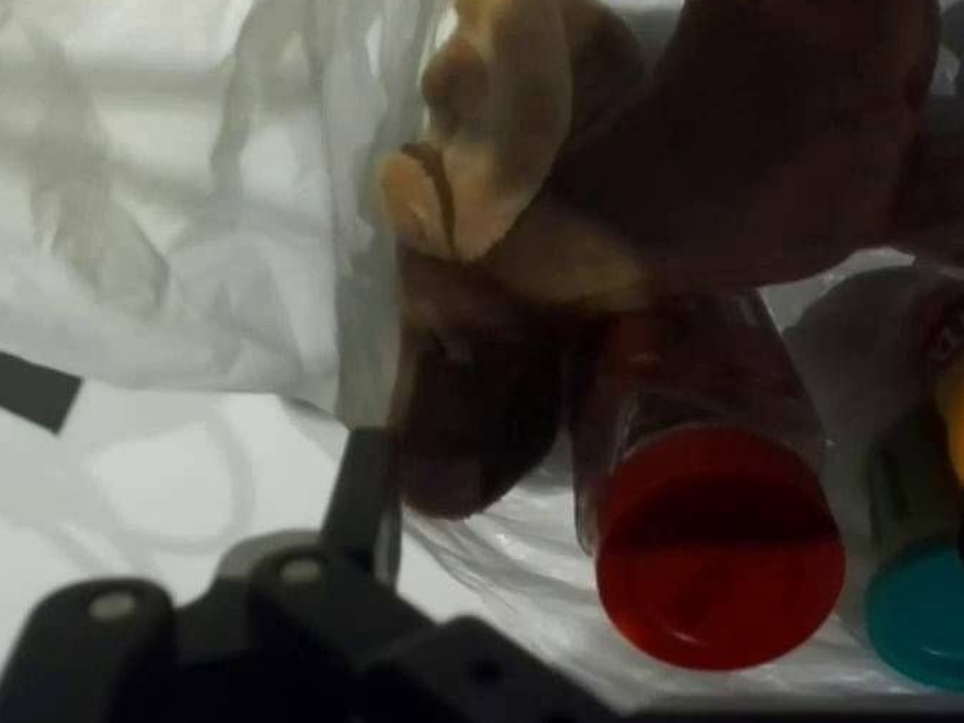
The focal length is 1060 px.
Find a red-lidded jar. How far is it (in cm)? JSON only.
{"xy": [709, 536], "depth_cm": 18.7}
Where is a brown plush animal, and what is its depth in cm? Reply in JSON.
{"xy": [748, 166], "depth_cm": 20.3}
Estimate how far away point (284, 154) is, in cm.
17.9
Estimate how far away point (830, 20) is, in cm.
19.8
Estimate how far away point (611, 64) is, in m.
0.239
